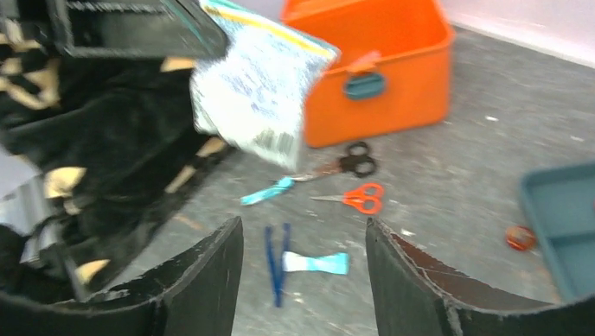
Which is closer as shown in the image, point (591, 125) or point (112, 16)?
point (112, 16)

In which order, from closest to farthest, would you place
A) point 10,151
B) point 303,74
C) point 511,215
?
point 303,74 < point 511,215 < point 10,151

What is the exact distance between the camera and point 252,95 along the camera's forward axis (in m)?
0.205

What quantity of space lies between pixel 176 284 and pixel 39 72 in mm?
451

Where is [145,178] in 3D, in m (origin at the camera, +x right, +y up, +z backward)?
(-0.205, -0.014, -0.510)

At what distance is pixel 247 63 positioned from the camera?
7.92 inches

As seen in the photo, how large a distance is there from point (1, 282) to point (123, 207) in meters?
0.156

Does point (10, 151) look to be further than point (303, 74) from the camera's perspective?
Yes

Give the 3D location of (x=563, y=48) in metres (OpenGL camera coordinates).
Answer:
(0.380, 0.171, -0.526)

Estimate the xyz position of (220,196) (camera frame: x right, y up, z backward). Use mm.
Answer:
(-112, -42, -545)

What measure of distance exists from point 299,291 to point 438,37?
361 millimetres

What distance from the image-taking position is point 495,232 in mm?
389

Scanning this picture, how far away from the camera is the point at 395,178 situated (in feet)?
1.551

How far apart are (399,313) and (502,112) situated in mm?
477

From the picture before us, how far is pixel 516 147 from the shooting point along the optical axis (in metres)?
0.448

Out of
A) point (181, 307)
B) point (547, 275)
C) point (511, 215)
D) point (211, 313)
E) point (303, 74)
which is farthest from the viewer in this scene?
point (511, 215)

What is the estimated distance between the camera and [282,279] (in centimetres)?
42.7

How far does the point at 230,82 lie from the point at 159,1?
5.3 cm

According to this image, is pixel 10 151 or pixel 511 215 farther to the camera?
pixel 10 151

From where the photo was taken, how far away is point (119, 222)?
0.534 m

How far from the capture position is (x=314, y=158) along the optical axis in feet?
1.761

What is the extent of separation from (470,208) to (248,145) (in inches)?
12.05

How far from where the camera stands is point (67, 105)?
0.453 m
